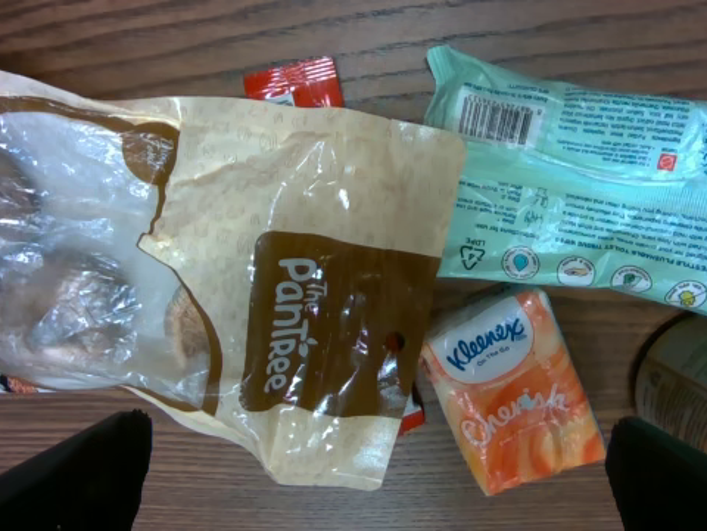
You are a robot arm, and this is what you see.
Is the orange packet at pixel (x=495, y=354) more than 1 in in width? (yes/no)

yes

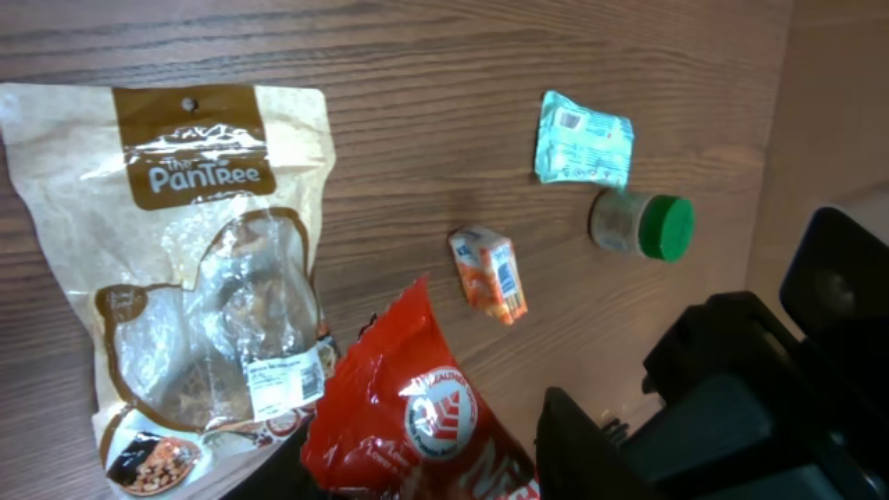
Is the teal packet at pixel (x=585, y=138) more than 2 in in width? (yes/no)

yes

